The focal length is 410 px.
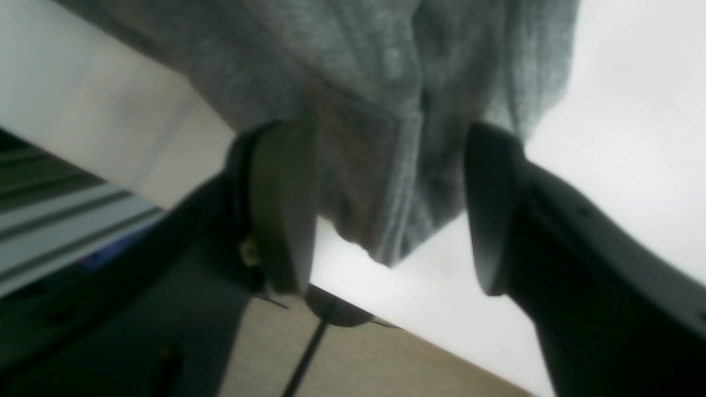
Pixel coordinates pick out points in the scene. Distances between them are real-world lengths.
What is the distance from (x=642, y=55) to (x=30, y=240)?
33.0 centimetres

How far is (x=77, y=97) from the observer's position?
18.2 centimetres

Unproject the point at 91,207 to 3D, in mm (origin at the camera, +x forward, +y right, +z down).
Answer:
(291, -174, 5)

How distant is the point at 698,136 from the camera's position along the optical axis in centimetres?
14.2

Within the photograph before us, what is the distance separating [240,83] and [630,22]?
0.461ft

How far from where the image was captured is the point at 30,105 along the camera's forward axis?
0.189 m

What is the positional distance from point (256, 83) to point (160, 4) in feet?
0.123

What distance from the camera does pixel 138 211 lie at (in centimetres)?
32.6

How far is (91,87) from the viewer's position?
0.179 meters

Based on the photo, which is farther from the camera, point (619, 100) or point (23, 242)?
point (23, 242)

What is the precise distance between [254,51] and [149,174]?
0.280ft

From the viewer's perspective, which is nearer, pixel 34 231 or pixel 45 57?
pixel 45 57

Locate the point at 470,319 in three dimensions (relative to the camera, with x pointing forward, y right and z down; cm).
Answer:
(17.1, 5.0, 5.1)

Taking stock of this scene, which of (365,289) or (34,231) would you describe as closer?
(365,289)

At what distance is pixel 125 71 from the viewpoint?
0.173 meters

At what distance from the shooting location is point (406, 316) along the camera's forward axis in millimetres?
176

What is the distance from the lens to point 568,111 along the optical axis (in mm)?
149

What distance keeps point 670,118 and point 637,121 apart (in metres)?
0.012

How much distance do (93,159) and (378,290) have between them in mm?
137

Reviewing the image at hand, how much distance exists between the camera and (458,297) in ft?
0.558

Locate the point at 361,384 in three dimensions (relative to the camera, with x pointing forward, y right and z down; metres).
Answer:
(1.122, 0.028, 0.493)
